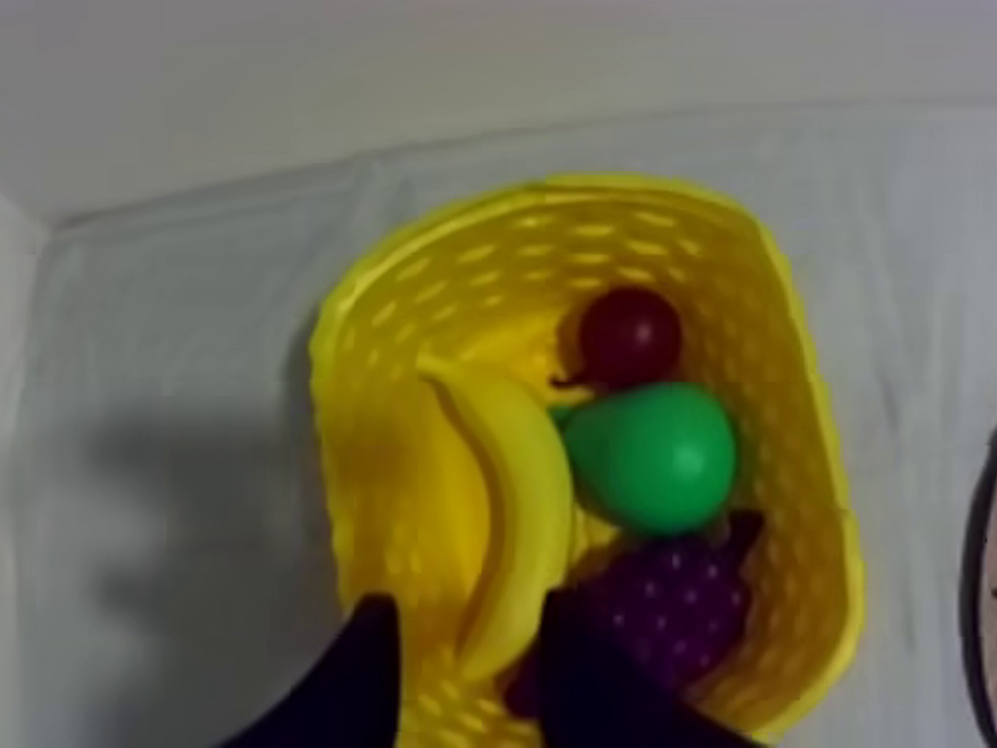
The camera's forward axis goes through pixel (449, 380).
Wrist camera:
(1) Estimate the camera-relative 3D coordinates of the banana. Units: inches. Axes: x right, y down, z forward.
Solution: [1.0, 0.7, 14.1]
